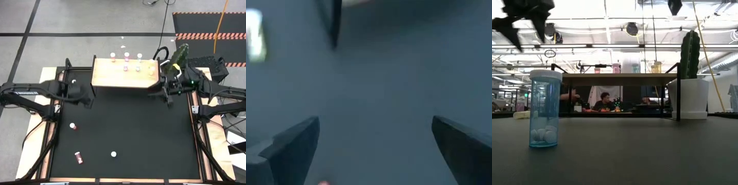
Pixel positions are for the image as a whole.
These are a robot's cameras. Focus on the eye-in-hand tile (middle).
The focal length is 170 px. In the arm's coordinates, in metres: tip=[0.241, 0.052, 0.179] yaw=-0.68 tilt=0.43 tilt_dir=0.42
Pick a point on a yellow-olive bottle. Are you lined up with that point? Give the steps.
Yellow-olive bottle: at (253, 35)
Going straight down, the gripper lands at: (344, 108)
Error right in the picture ≈ -0.146 m
Error up in the picture ≈ 0.116 m
Picture right, in the arm's axes = (cos(yaw), sin(yaw)) = (cos(-0.68), sin(-0.68)) = (0.778, -0.629)
Picture up, in the arm's axes = (-sin(yaw), cos(yaw)) = (0.629, 0.778)
Move = error right * picture right + error up * picture up = -0.146 * (0.778, -0.629) + 0.116 * (0.629, 0.778) = (-0.041, 0.182) m
Target = tip + move = (0.241, 0.052) + (-0.041, 0.182) = (0.200, 0.234) m
Length of the move = sqrt((-0.041)^2 + 0.182^2) = 0.187 m
Lined up (within 0.02 m)? 0.187 >= 0.02, so no
